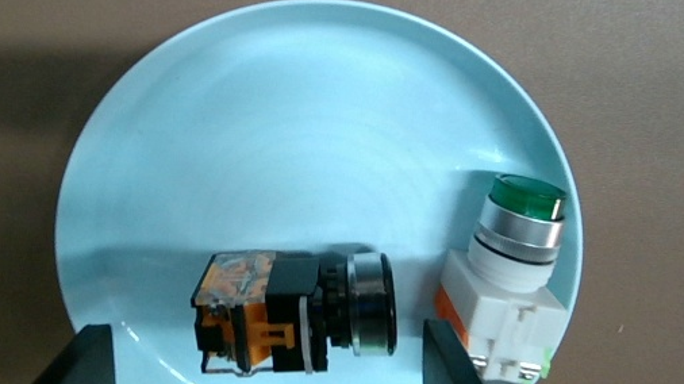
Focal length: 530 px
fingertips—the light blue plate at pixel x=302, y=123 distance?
Something like 7.1 centimetres.
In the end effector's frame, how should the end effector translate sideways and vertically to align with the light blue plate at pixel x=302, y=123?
Shift 0.9 centimetres to the right and 6.4 centimetres up.
